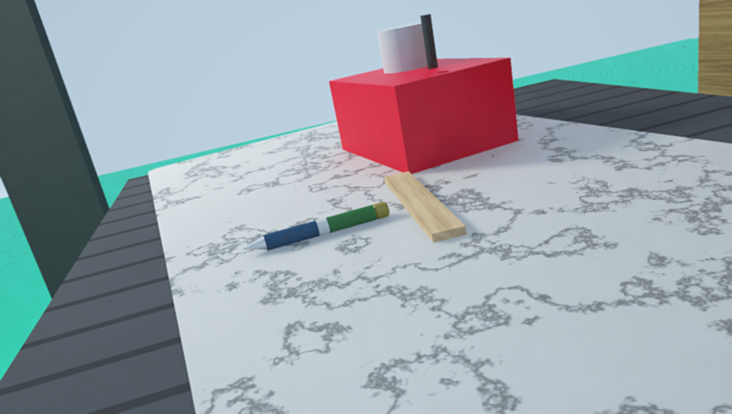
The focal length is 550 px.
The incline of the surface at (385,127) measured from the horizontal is 90°.
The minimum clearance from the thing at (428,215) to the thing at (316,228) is 0.5 inches.
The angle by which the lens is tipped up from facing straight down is 71°.
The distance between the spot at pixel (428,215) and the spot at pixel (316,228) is 2.5 inches.
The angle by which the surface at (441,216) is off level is 0°.
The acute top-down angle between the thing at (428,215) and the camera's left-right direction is 80°.
